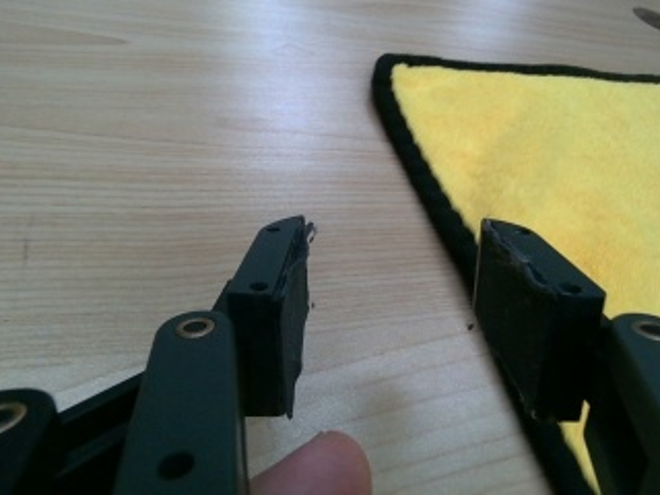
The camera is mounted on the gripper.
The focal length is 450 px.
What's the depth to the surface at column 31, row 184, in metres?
0.14 m
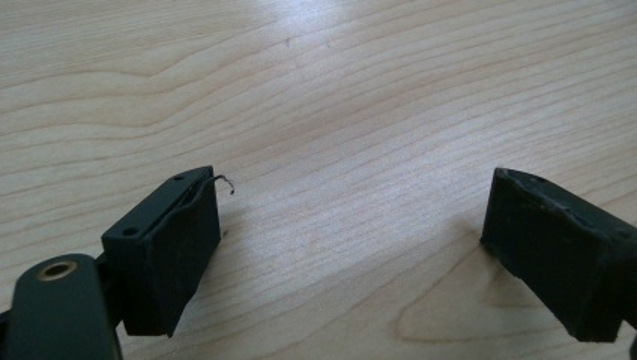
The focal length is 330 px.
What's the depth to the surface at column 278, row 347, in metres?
0.09 m
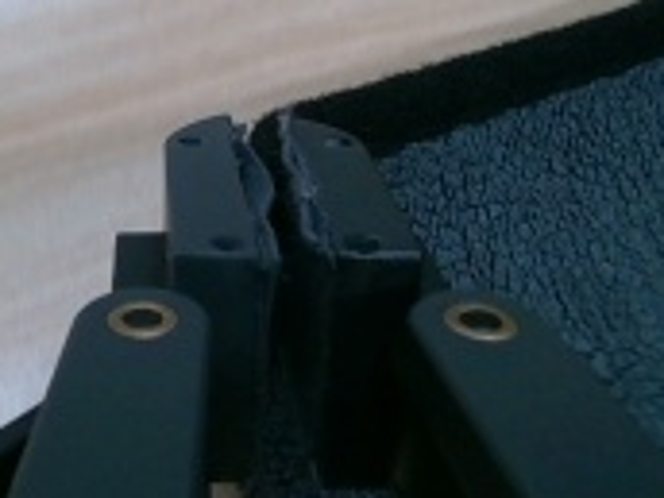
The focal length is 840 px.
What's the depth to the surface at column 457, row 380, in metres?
0.07 m
